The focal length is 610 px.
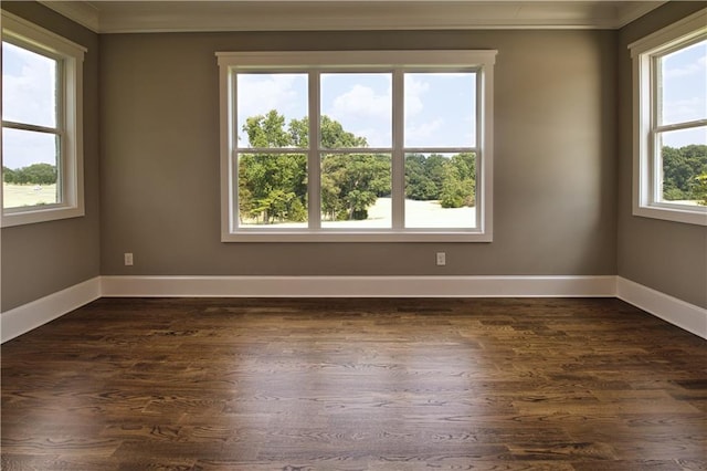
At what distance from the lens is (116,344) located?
4.21 metres

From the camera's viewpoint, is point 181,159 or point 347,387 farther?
point 181,159

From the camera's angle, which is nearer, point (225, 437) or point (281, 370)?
point (225, 437)

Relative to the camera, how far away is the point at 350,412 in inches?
117

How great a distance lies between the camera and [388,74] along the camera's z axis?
19.2ft

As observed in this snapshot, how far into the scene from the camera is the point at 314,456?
2.51 meters

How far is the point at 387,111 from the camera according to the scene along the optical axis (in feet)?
19.3

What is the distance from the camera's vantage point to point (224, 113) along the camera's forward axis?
19.0 ft

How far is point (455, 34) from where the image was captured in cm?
571

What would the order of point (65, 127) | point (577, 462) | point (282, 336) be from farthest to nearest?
point (65, 127)
point (282, 336)
point (577, 462)

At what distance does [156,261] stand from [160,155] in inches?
40.3

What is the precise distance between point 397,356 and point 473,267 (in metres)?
2.18

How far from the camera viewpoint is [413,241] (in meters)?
5.84

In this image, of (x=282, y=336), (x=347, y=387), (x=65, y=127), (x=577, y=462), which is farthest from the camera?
(x=65, y=127)

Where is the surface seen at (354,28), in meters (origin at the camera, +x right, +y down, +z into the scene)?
(0.01, -1.93, 5.69)

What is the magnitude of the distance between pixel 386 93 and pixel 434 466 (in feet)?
13.5

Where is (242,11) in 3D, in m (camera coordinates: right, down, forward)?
(-1.02, -2.06, 5.61)

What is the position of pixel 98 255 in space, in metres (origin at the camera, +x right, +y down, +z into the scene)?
(-2.46, 0.20, 5.88)

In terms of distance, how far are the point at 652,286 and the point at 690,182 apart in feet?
3.12

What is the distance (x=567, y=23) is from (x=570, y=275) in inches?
92.9

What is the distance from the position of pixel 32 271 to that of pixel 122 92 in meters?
2.00

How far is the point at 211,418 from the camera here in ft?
9.53

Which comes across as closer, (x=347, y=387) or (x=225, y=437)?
(x=225, y=437)
